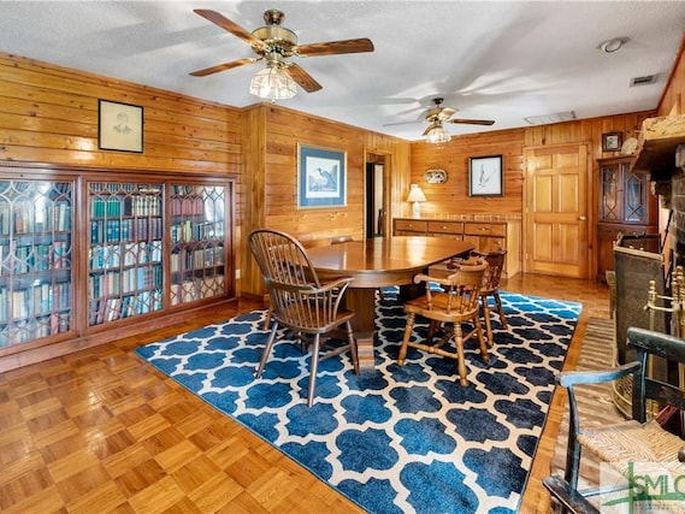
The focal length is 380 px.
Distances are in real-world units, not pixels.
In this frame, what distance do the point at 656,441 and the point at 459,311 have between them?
56.2 inches

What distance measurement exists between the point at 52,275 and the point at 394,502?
117 inches

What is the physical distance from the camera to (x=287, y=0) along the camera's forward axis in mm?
2102

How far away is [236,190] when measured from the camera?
14.1 ft

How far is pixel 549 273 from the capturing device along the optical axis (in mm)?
5742

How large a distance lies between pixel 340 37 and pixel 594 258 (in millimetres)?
4704

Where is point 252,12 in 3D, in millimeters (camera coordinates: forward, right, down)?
(2235, -534, -1444)

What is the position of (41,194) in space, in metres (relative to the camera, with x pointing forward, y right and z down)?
(2.85, -2.28, -0.47)

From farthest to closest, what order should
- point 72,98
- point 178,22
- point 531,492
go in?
1. point 72,98
2. point 178,22
3. point 531,492

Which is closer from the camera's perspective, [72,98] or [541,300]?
[72,98]

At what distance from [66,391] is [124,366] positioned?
39 centimetres

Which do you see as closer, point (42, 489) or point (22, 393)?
point (42, 489)

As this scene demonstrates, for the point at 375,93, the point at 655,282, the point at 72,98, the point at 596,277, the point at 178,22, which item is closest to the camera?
the point at 655,282

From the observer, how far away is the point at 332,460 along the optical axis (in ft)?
5.56

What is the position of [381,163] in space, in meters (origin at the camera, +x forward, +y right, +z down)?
(6.69, 0.68, -1.65)

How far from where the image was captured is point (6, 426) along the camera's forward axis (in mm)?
1988

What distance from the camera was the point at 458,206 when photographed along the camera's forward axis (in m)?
6.57

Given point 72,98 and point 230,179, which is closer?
point 72,98

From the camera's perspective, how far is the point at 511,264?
221 inches

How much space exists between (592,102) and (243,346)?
4.59 m

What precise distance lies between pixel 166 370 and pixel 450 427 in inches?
74.9

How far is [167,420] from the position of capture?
2.02 m

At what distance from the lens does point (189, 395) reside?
2.28m
